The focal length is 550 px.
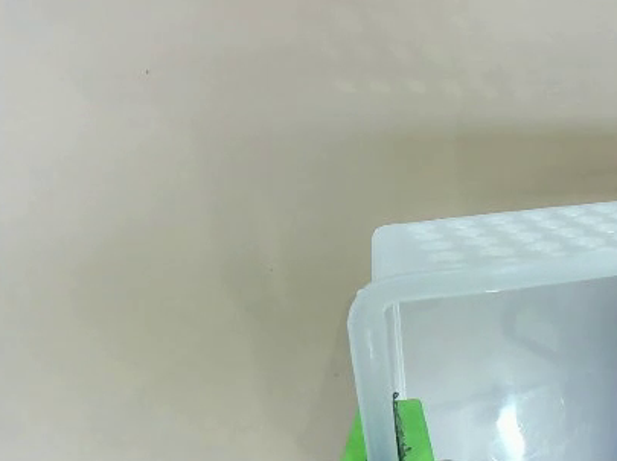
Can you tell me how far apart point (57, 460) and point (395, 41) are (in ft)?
0.912

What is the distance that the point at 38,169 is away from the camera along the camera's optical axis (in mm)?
222

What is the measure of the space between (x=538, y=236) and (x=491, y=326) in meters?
0.088

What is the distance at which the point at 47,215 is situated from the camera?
0.748ft

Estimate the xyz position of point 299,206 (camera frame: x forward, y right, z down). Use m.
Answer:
(0.208, -0.004, -0.009)

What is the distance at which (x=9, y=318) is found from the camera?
25.0 centimetres

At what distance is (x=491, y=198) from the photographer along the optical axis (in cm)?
19.5

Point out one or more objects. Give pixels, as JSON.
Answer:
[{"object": "basket", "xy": [614, 224]}]

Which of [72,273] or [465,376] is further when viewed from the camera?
[72,273]

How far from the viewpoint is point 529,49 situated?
17.8 centimetres

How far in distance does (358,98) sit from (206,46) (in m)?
0.060

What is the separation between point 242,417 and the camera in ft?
0.795

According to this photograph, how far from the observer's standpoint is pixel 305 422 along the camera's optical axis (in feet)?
0.779

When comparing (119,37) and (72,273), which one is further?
(72,273)

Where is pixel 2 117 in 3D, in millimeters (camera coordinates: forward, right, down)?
(217, -137, -51)

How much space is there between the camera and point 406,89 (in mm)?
190

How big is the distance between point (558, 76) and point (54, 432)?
0.978ft
